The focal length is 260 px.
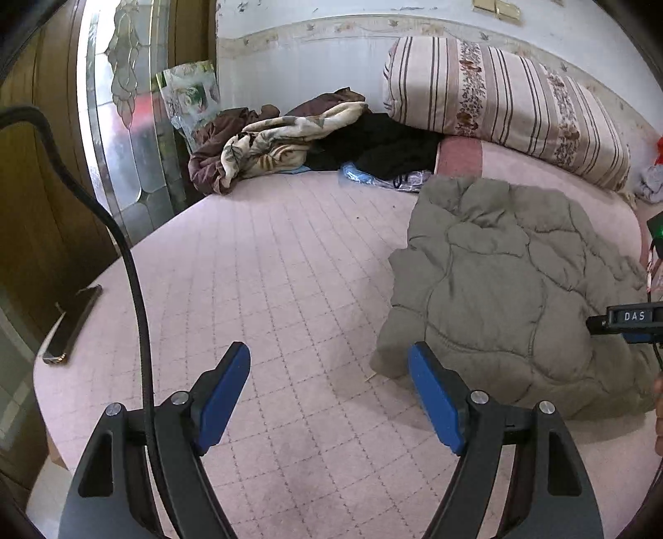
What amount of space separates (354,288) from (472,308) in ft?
0.56

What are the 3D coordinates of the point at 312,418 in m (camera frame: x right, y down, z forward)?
(-0.015, 0.118, 0.191)

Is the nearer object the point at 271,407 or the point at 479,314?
the point at 479,314

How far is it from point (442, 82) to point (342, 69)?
38.8 cm

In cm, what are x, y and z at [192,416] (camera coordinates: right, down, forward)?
(-4.2, 4.3, 6.2)

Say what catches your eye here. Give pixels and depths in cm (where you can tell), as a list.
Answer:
- black cable [137, 290]
- pink bed sheet [269, 270]: 35.1 cm
- striped rolled quilt [506, 104]: 38.6 cm
- olive-grey quilted puffer jacket [510, 286]: 17.8 cm
- phone [73, 324]

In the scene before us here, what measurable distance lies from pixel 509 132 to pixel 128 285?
2.798 ft

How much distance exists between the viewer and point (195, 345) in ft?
0.80

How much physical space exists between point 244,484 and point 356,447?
3.75 inches

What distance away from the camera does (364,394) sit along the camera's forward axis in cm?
21.2

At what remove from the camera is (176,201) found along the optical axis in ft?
2.68

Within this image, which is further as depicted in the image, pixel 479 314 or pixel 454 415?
pixel 479 314

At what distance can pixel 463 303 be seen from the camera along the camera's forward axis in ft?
0.58

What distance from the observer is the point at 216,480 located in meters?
0.14

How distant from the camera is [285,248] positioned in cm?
39.4

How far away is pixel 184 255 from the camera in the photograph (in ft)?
1.24

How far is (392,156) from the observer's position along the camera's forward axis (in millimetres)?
595

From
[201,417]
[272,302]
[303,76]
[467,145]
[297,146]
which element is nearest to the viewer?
[201,417]
